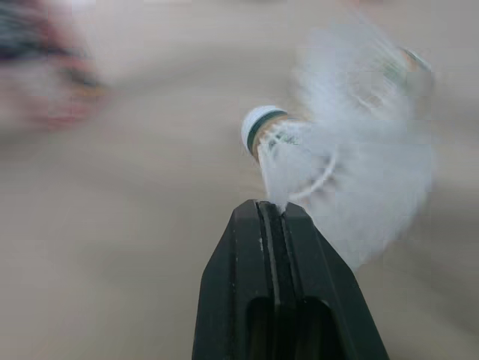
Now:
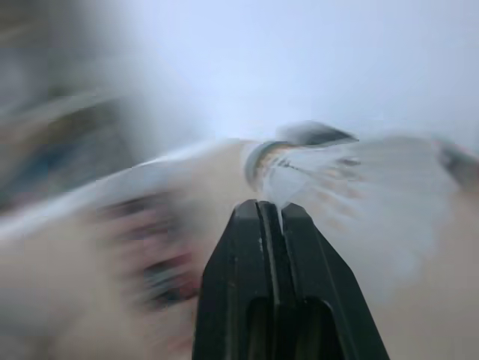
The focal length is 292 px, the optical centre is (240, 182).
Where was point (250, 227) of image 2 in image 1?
on the gripper
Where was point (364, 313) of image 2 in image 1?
on the gripper
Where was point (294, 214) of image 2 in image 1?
on the gripper
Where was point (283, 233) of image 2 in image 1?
on the gripper
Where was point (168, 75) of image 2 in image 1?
out of view
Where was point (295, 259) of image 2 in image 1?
on the gripper
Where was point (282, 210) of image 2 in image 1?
on the gripper
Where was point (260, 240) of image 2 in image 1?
on the gripper
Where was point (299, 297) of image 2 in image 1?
on the gripper
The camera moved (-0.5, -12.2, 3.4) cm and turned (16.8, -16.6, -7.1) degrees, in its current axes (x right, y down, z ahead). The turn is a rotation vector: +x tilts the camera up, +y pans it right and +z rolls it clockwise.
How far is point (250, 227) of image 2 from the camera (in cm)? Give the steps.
Match in image 1: it moves with the camera, so can't triangulate
Estimated depth ≈ 7.3 cm
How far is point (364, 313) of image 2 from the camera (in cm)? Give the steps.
Match in image 1: it moves with the camera, so can't triangulate
Estimated depth ≈ 5.8 cm
